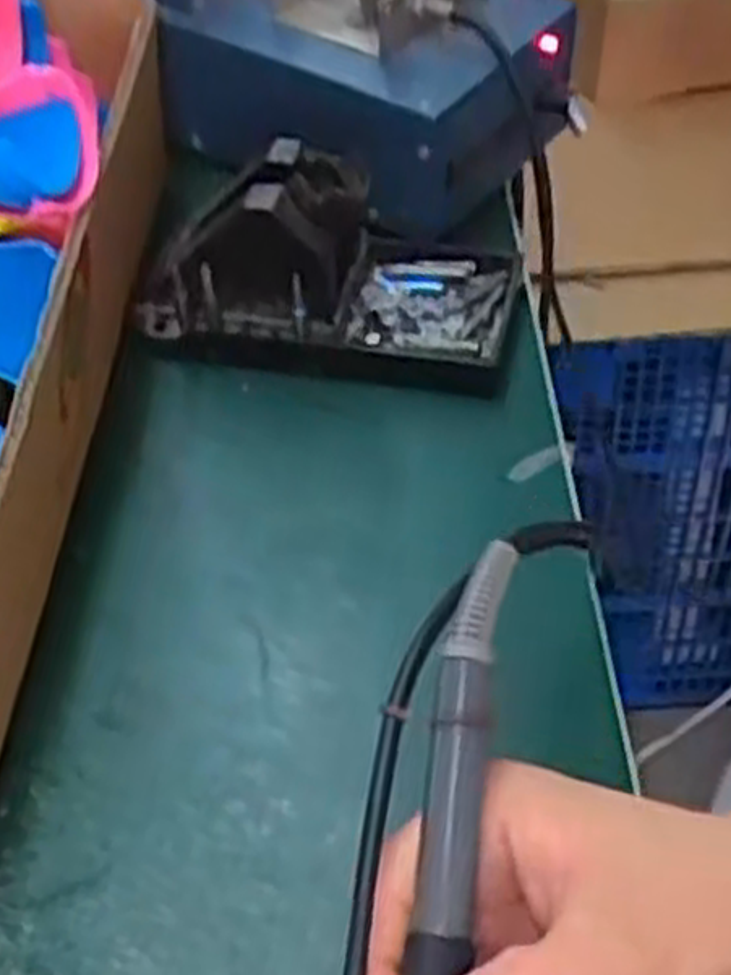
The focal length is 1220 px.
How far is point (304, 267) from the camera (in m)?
0.47
